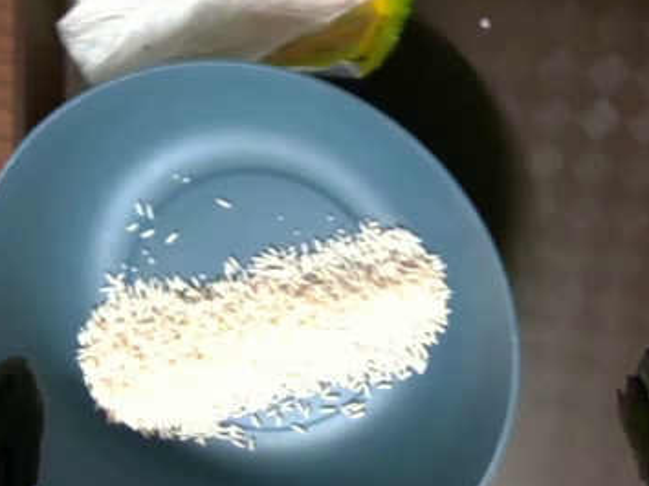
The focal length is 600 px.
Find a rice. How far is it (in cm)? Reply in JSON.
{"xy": [319, 316], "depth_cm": 24.2}
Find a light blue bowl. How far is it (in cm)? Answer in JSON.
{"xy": [197, 132], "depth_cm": 23.2}
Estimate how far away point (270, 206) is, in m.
0.24
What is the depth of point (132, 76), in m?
0.19
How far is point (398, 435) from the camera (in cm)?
24.4
